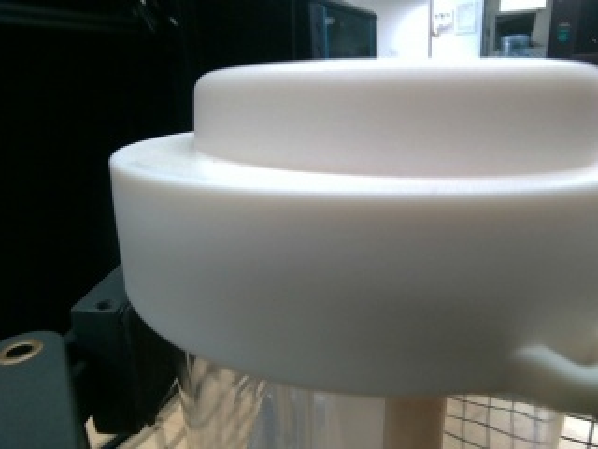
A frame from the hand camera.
How much distance separates the camera from the spot at (199, 45) in m? Round it. Reply in plain English.
The spot at (199, 45) sits about 1.2 m away.
How far does the spot at (193, 68) lie from the point of view of this shot in m? Round it. Reply in plain English.
1.2 m.
Now find how far the spot at (322, 21) is from the spot at (96, 34). [m] Round it. Reply in plain English.
Straight line: 0.6 m.
Let me know the depth of the spot at (223, 43). [m] Round it. Reply in plain English.
Around 1.2 m.
Check whether the distance from the camera to the spot at (161, 77) exceeds 0.68 m. True or false?
True
